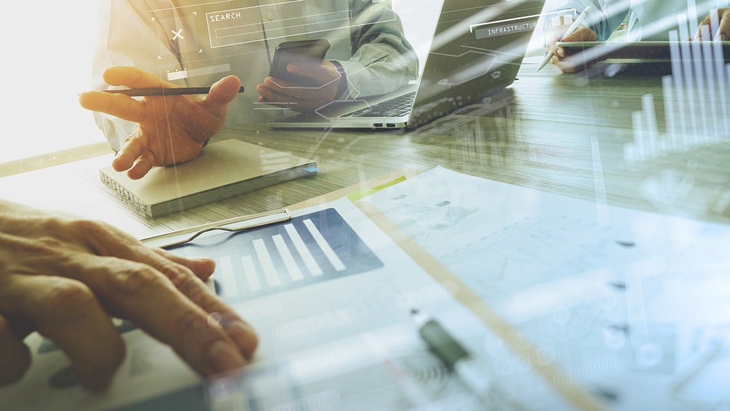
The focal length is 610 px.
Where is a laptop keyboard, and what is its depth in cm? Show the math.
Location: (388, 107)
Endpoints: (345, 116), (412, 101)
Apparent span = √((412 − 345)² + (116 − 101)²) = 69 px
Actual span ≈ 8.2 cm
Distance from the camera = focal length × actual span / apparent span = 610 × 8.2 / 69 = 72.5 cm
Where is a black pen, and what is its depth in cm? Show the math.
Location: (163, 91)
Endpoints: (104, 91), (242, 90)
Apparent span = √((242 − 104)² + (91 − 90)²) = 138 px
Actual span ≈ 13.2 cm
Distance from the camera = focal length × actual span / apparent span = 610 × 13.2 / 138 = 58.3 cm
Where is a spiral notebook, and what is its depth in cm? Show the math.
Location: (207, 177)
Endpoints: (115, 193), (315, 161)
Apparent span = √((315 − 115)² + (193 − 161)²) = 203 px
Actual span ≈ 19.7 cm
Distance from the camera = focal length × actual span / apparent span = 610 × 19.7 / 203 = 59.2 cm
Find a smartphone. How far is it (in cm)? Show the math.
Location: (297, 55)
Endpoints: (268, 74), (328, 42)
Apparent span = √((328 − 268)² + (74 − 42)²) = 68 px
Actual span ≈ 7.0 cm
Distance from the camera = focal length × actual span / apparent span = 610 × 7.0 / 68 = 62.8 cm
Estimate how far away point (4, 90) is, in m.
0.65
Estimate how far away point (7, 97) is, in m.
0.65
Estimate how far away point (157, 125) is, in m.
0.60
